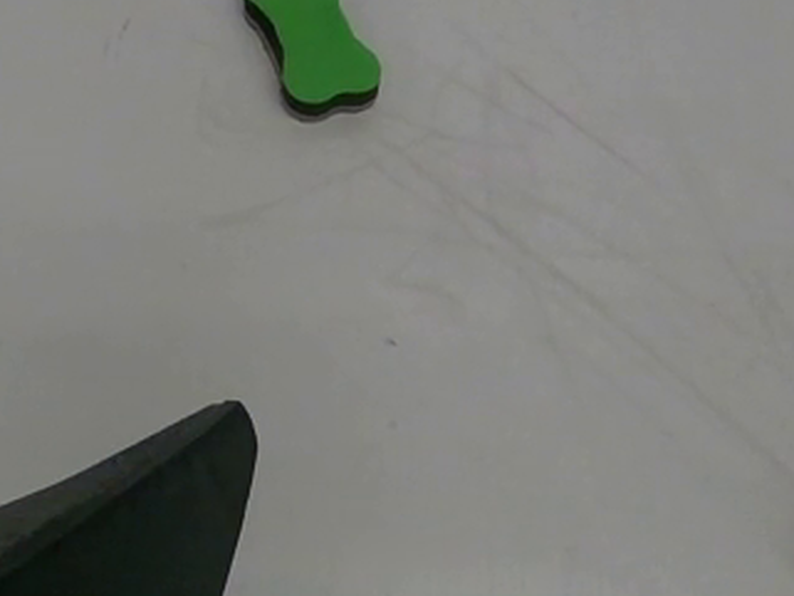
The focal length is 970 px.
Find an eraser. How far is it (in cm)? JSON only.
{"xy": [310, 38], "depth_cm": 40.7}
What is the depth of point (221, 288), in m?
0.367
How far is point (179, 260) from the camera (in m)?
0.367
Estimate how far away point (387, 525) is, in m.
0.345
